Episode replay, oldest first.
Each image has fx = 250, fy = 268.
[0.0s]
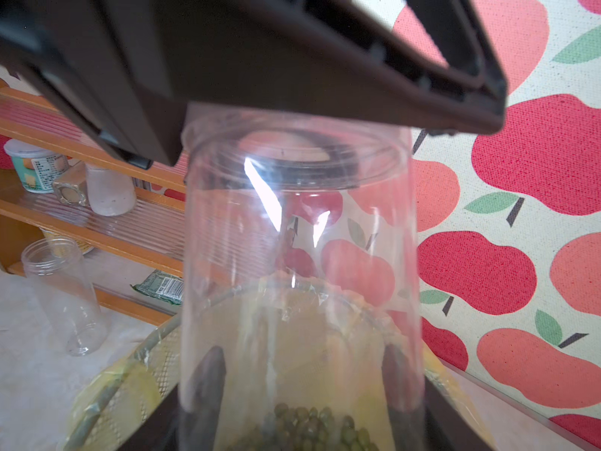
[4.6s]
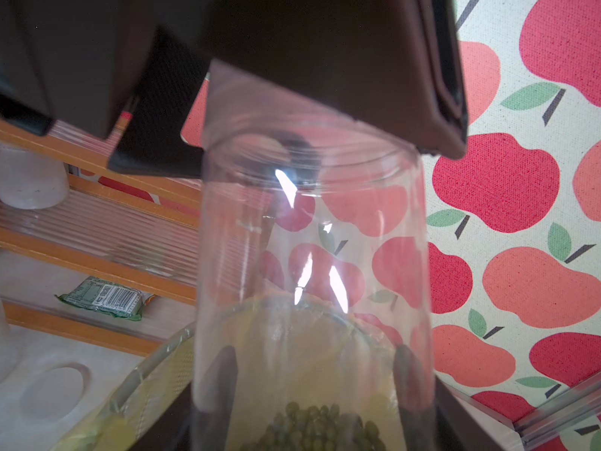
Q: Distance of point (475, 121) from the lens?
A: 385 mm
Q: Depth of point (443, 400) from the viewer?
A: 67 mm
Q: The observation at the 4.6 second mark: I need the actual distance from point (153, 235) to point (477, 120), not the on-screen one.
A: 529 mm
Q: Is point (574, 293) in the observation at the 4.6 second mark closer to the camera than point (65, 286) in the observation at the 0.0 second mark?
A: no
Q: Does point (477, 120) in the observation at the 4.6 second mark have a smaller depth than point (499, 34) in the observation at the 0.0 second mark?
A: no
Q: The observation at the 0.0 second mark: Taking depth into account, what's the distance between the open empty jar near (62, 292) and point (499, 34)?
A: 667 mm
